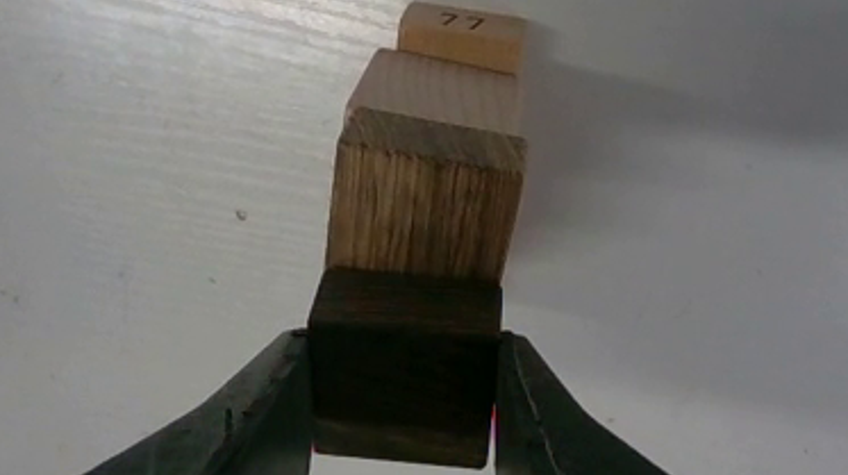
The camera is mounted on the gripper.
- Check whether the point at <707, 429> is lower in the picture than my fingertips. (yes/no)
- Yes
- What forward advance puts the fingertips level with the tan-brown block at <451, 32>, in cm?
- 6.2 centimeters
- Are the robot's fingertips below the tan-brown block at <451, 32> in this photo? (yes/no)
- Yes
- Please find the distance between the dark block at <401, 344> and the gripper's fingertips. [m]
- 0.011 meters
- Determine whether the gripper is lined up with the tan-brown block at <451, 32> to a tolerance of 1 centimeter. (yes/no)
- No
